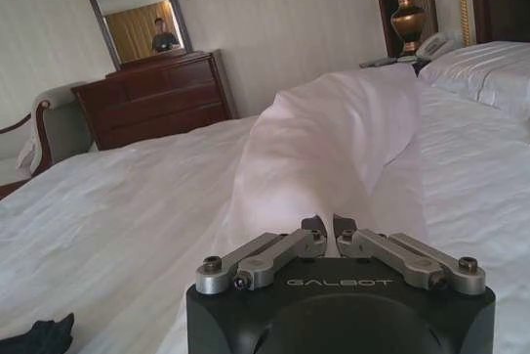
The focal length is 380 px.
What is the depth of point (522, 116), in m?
1.09
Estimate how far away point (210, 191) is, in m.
0.98
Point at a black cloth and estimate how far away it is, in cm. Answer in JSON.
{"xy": [33, 349], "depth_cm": 57.2}
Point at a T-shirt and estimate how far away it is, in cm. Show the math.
Pixel: (163, 41)
Opposite edges: (152, 44), (175, 39)
Span in the image = sqrt((175 - 152)^2 + (44 - 39)^2) = 24 px
Physical span ≈ 20.7 cm
Depth = focal length * physical span / span in the image = 380 * 20.7 / 24 = 327.8 cm
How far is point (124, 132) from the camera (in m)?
3.13
